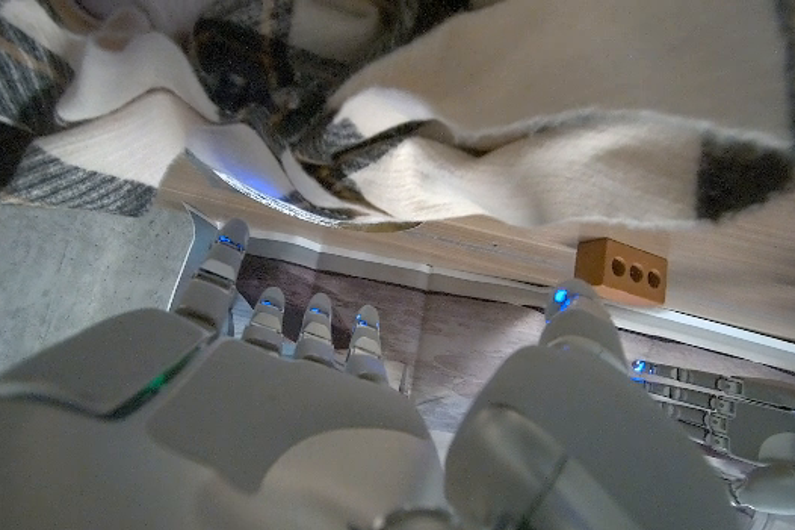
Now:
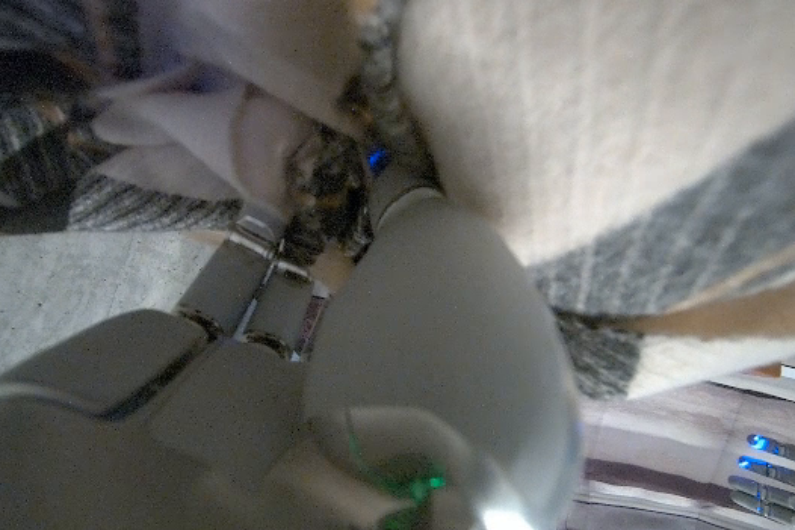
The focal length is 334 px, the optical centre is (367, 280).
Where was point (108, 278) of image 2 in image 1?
[57, 233]
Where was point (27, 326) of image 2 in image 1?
out of view
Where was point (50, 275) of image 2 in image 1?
out of view
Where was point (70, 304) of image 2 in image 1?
[16, 255]
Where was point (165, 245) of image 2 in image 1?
hidden
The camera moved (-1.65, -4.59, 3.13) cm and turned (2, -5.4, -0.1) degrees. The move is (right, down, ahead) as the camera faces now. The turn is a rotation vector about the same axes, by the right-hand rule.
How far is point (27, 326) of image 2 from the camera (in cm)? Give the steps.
Same point in image 1: out of view, so can't triangulate
Depth by eye ~ 41.7 cm
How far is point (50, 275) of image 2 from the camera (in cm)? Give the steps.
Same point in image 1: out of view, so can't triangulate
Depth by eye ~ 43.2 cm
